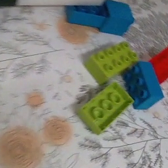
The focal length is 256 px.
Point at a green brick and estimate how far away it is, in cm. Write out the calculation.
Location: (112, 61)
Edges: (104, 49), (119, 74)
Size in the image = √((119 - 104)² + (74 - 49)²) = 29 px
Real size ≈ 3.4 cm
Depth = focal length · real size / size in the image = 256 · 3.4 / 29 = 30.0 cm
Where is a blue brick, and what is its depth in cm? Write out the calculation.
Location: (143, 84)
Edges: (134, 65), (150, 106)
Size in the image = √((150 - 134)² + (106 - 65)²) = 44 px
Real size ≈ 5.1 cm
Depth = focal length · real size / size in the image = 256 · 5.1 / 44 = 29.7 cm
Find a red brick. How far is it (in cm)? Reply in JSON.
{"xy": [167, 63], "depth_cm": 32.9}
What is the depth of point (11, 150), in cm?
21.9
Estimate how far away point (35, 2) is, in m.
0.29
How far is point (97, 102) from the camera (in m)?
0.27
